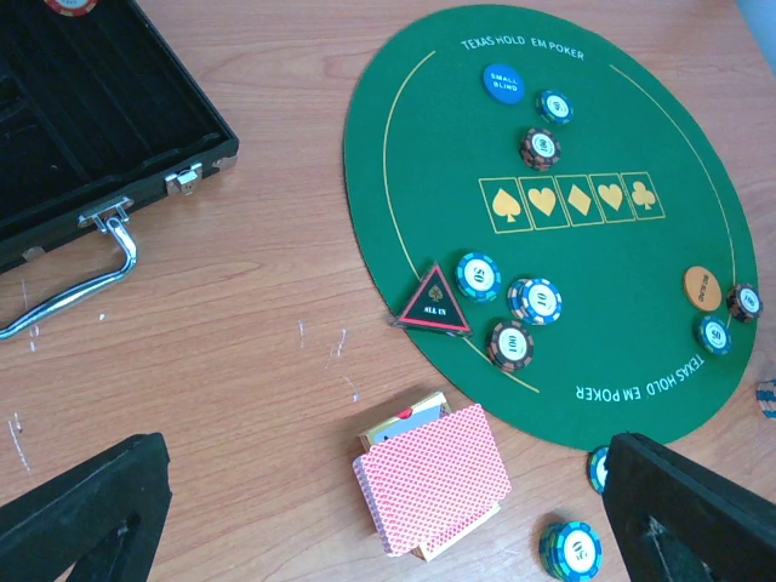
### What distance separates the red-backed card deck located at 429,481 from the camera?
approximately 30.6 cm

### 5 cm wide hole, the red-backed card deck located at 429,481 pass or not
no

